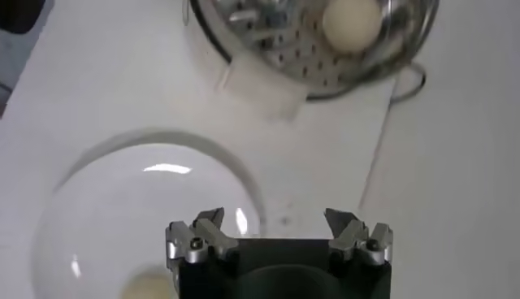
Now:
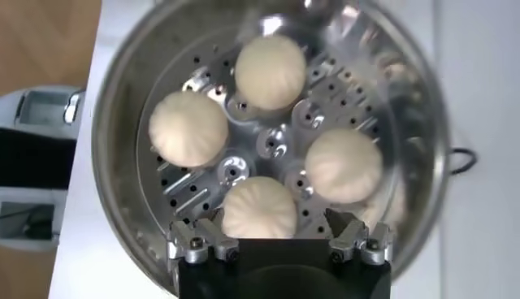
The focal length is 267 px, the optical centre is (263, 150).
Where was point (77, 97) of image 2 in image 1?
out of view
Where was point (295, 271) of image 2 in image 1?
on the gripper
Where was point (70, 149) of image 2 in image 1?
out of view
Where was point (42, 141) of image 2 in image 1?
out of view
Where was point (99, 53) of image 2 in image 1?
out of view
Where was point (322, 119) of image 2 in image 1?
out of view
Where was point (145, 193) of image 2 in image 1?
out of view
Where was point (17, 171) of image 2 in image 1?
out of view
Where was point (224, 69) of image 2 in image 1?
out of view
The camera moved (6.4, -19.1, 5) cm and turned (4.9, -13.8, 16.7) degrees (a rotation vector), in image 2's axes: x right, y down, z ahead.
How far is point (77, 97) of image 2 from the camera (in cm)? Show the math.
In image 1: out of view, so can't triangulate
Depth by eye ≈ 96.4 cm
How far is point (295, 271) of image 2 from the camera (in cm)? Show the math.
In image 1: it moves with the camera, so can't triangulate
Depth by eye ≈ 13.7 cm
